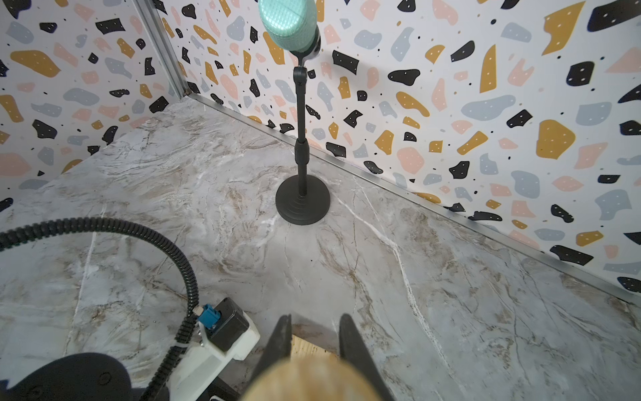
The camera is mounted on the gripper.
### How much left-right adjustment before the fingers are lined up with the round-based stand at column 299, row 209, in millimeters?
36 mm to the left, roughly.

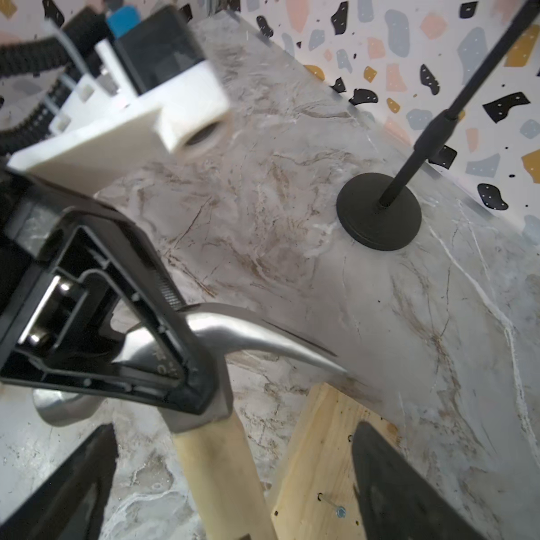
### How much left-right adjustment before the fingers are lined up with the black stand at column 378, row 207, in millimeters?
192 mm to the right, roughly.

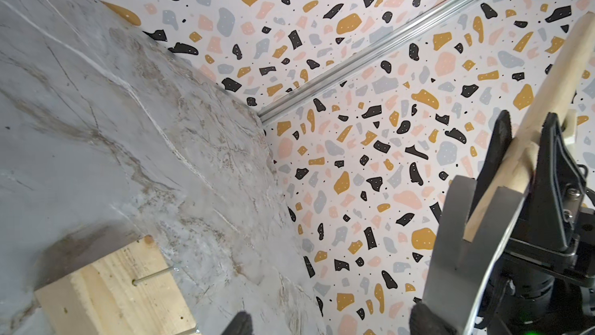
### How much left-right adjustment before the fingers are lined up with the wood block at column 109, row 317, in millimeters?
162 mm to the left, roughly.

